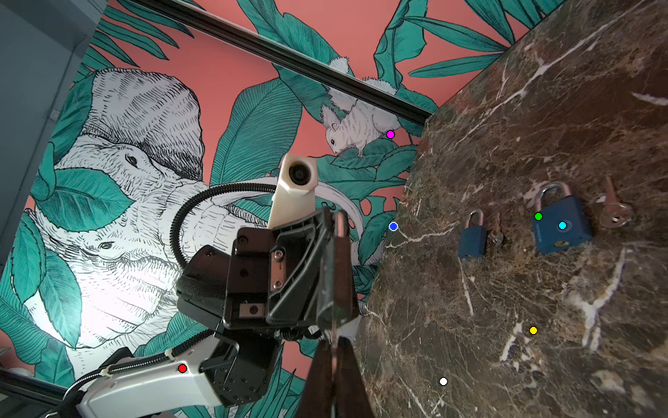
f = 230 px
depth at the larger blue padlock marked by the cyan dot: 19 centimetres
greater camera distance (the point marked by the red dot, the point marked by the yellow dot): the point marked by the red dot
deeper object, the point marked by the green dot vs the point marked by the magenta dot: the point marked by the magenta dot
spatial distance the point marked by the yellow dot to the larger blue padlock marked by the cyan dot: 9 centimetres
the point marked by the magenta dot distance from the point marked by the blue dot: 27 centimetres
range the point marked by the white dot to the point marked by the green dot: 21 centimetres
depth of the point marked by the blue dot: 62 centimetres
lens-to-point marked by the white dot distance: 28 centimetres
